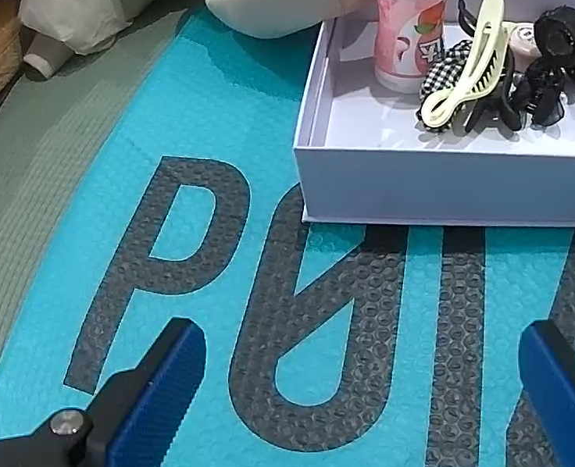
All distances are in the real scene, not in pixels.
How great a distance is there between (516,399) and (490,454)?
3.1 cm

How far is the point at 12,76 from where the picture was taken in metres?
0.450

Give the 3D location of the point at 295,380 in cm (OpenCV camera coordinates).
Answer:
(0.3, 7.3, 23.2)

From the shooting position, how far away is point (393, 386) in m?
0.221

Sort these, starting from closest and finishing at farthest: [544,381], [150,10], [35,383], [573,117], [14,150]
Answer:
[544,381]
[35,383]
[573,117]
[14,150]
[150,10]

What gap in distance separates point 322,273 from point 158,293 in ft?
0.314

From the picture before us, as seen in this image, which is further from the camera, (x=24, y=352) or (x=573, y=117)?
(x=573, y=117)

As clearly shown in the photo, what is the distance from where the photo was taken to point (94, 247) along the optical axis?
300 mm

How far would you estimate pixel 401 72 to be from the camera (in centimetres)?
31.1

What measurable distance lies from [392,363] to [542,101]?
7.76 inches

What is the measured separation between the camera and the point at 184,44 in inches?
16.29

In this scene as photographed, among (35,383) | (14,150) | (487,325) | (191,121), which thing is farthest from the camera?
(14,150)

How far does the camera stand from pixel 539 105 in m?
0.279

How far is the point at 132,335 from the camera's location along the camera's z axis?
10.22 inches

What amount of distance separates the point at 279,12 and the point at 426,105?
124mm

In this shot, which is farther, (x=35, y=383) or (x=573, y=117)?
(x=573, y=117)

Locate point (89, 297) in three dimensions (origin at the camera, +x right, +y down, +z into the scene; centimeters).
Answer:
(-12.3, 4.1, 27.9)

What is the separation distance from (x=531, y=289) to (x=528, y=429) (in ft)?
0.256

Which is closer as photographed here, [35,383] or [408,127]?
[35,383]

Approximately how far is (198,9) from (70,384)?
1.264ft

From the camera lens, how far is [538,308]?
0.744ft

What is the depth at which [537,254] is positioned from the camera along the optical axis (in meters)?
0.243

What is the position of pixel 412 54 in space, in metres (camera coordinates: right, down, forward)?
(0.082, -0.120, 0.299)
